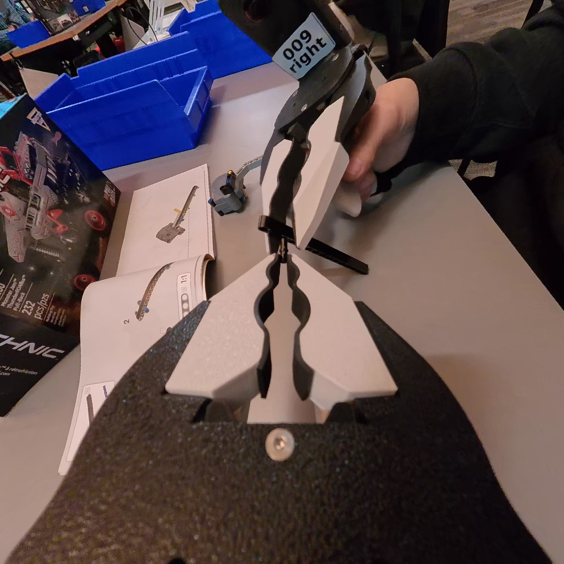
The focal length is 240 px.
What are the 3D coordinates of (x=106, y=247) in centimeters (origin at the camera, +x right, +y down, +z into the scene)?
(-24.0, -4.7, 32.4)

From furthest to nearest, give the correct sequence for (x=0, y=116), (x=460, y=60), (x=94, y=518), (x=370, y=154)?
(x=0, y=116) → (x=460, y=60) → (x=370, y=154) → (x=94, y=518)

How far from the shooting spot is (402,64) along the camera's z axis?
860 millimetres

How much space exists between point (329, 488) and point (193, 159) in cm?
45.5

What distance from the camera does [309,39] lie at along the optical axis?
17.2cm

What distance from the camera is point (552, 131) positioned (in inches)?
8.98

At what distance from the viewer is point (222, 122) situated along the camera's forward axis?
442mm

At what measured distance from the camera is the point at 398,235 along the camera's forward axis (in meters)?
0.23

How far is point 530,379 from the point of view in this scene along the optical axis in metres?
0.15

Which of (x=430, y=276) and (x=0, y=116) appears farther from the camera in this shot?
(x=0, y=116)

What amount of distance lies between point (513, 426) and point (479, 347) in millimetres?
48

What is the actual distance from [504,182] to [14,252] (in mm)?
474

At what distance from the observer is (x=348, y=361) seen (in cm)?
7.2

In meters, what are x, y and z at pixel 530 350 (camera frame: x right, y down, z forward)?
(0.169, 0.047, 0.161)

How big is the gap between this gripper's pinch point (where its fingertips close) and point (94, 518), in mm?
129

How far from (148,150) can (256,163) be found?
0.828 ft

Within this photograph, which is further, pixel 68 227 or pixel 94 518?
pixel 68 227

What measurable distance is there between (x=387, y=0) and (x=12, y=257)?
3.633 feet

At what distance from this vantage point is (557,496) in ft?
0.41

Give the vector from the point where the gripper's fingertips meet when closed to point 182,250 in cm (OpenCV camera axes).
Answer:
(-11.9, -2.3, 13.2)

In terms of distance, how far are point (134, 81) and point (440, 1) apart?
3.104 feet

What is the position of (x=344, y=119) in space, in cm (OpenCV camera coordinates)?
(3.7, -9.7, 14.0)

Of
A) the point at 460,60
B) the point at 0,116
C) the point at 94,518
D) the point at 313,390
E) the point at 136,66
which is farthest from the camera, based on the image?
the point at 136,66

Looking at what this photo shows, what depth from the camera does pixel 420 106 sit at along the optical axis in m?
0.21

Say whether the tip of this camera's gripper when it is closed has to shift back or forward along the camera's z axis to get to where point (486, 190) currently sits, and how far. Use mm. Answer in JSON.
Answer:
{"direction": "forward", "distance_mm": 97}

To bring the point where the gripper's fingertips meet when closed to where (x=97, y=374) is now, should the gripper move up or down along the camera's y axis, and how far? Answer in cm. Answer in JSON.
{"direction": "down", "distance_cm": 9.9}
